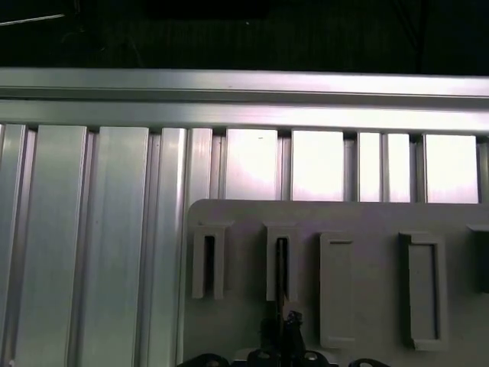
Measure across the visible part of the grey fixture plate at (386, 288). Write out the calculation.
Physical span ≈ 16.2 cm
Edges: (186, 281), (483, 286)
Span in the image = sqrt((483 - 186)^2 + (286 - 281)^2) = 297 px
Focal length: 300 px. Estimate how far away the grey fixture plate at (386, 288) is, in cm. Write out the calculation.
Distance = focal length * physical span / span in the image = 300 * 16.2 / 297 = 16.4 cm
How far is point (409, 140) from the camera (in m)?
0.18
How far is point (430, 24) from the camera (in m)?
0.98
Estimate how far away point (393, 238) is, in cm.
16.9
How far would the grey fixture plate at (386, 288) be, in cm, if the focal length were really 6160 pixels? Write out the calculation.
Distance = focal length * physical span / span in the image = 6160 * 16.2 / 297 = 336.0 cm
